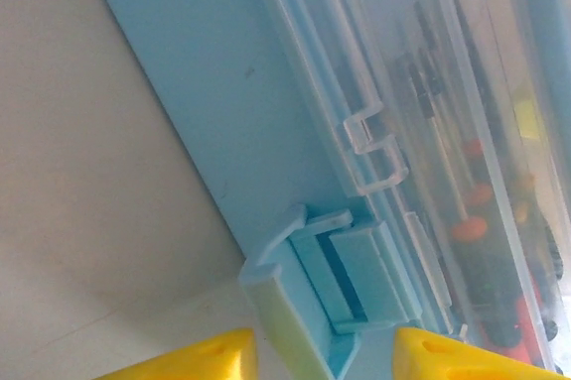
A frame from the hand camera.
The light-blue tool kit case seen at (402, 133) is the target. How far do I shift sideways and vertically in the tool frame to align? The gripper should go 0.021 m right and 0.044 m up.
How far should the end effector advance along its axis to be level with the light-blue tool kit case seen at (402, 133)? Estimated 0.032 m.
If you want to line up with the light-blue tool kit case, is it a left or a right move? Right!
